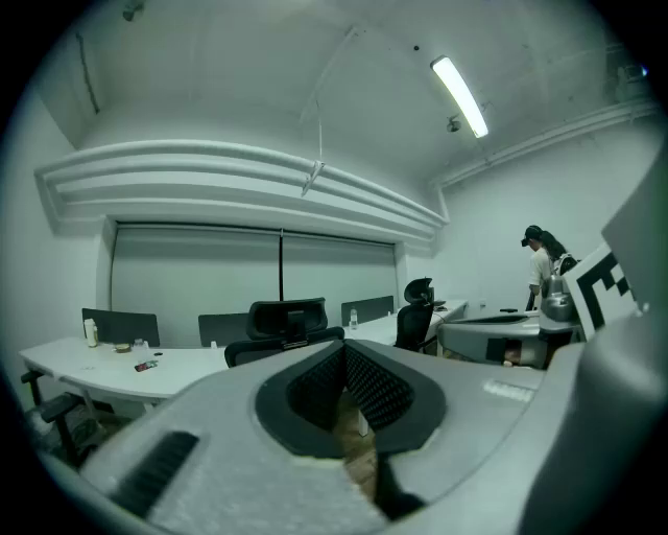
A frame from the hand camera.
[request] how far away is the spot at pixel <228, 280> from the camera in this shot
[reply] Approximately 122.3 cm.
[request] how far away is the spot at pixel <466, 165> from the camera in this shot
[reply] Approximately 187.6 cm.
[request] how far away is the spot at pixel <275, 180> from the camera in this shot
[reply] Approximately 105.1 cm.
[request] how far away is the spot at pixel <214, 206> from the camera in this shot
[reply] Approximately 107.8 cm.
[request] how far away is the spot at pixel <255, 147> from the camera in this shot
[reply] Approximately 77.4 cm.
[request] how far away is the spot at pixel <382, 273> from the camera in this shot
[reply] Approximately 215.2 cm.
